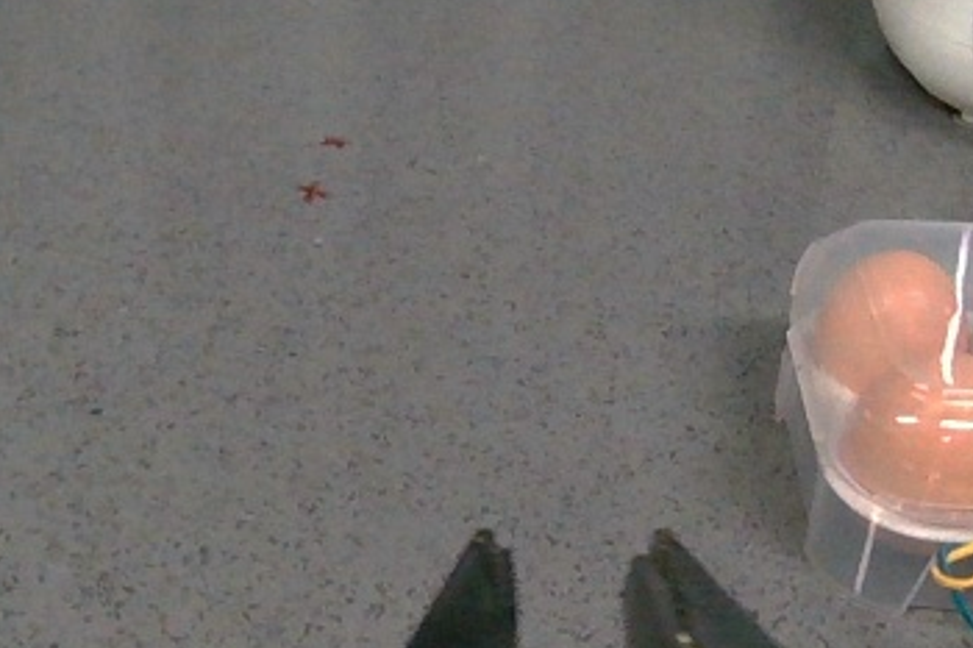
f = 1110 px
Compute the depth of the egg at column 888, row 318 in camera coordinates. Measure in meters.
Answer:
0.292 meters.
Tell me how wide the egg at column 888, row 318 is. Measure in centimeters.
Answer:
4.0 centimeters.
